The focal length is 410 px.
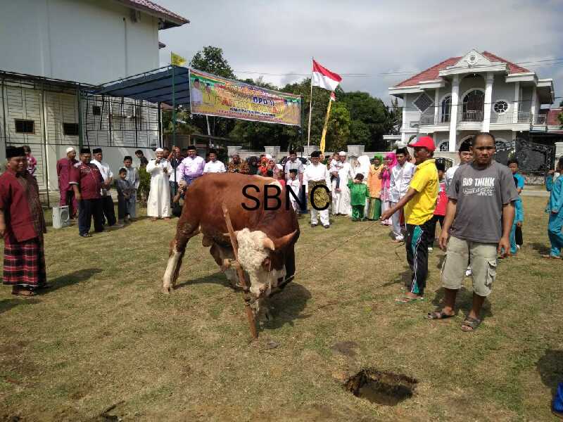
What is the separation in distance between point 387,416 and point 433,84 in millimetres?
30799

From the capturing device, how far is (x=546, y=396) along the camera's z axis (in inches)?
124

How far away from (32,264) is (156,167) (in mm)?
5792

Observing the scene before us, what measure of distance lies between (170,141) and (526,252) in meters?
26.0

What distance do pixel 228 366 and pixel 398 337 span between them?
5.76 ft

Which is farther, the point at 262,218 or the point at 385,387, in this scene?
the point at 262,218

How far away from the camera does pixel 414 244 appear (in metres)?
5.05

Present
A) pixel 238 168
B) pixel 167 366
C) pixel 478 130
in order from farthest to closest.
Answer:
pixel 478 130 > pixel 238 168 > pixel 167 366

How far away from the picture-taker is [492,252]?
162 inches

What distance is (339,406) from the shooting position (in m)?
3.03

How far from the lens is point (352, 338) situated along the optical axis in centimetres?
413

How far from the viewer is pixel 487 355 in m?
3.77

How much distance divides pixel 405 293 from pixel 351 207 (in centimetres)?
628

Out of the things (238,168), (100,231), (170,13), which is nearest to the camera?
(238,168)

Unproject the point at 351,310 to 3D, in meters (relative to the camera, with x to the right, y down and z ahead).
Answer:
(0.84, 1.19, 4.85)

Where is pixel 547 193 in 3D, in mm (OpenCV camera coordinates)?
(11656, -757, 17828)

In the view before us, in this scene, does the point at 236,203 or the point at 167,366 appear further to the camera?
the point at 236,203

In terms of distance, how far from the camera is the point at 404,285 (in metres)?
5.71

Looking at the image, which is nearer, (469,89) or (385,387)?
(385,387)

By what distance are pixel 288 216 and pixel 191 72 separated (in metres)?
7.76

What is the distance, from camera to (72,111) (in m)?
16.0

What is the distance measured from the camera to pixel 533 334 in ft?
13.8

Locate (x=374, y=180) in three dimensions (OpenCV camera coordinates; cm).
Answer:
(245, -80, 1067)
